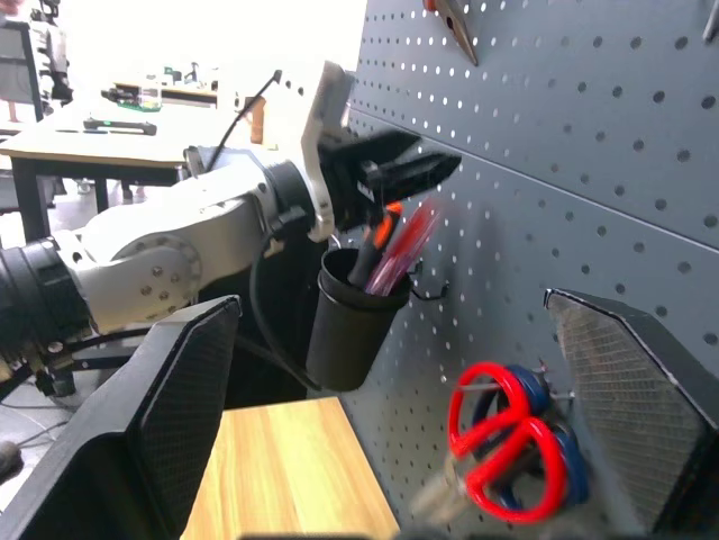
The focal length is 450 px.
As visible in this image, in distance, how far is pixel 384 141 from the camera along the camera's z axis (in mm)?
314

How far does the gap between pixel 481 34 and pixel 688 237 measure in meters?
0.210

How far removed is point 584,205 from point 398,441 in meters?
0.335

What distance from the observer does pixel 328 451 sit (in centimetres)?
53.4

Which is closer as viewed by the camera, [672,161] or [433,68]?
[672,161]

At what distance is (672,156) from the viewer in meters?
0.209

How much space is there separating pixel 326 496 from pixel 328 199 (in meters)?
0.345

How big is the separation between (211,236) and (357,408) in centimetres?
39.2

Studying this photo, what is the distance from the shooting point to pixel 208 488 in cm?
46.2

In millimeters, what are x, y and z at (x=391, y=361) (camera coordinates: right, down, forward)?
(44, 106, 499)

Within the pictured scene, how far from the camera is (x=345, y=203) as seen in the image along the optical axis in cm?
30.2

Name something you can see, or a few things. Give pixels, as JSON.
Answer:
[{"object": "red scissors", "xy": [506, 444]}, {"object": "black cup", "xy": [349, 321]}]

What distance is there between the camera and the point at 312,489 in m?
0.481

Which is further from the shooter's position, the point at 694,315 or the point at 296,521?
the point at 296,521

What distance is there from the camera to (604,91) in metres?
0.238

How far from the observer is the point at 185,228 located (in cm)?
25.3

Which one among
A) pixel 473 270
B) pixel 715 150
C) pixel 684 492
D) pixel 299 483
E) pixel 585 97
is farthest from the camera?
pixel 299 483

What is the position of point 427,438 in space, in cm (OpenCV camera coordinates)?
(7.1, 16.3, 42.0)
